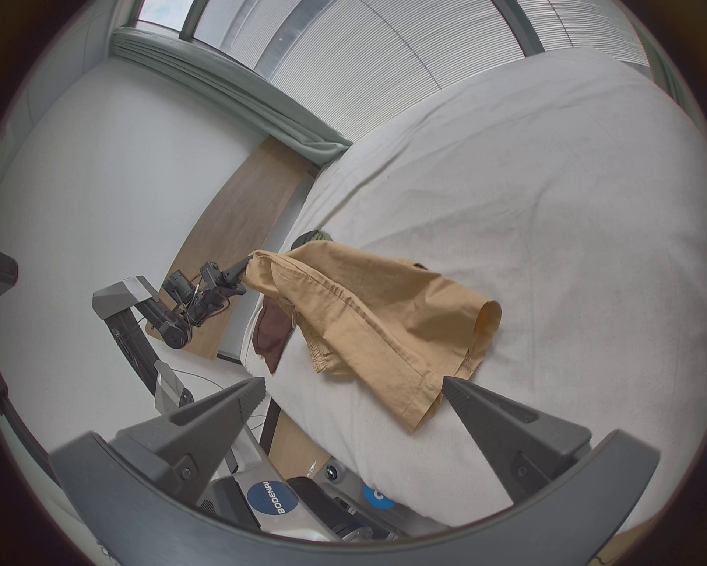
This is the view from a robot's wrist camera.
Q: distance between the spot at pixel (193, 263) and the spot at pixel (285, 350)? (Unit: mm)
Roughly 717 mm in a straight line.
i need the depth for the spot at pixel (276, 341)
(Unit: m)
Roughly 0.564 m from the viewpoint.
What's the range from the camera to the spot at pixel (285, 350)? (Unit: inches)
Estimated at 21.5 in.
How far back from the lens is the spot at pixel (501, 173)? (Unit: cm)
Estimated at 27.1 cm.
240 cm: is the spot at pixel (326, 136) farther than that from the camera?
No
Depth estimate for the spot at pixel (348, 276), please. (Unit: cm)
It's about 33.6 cm away.
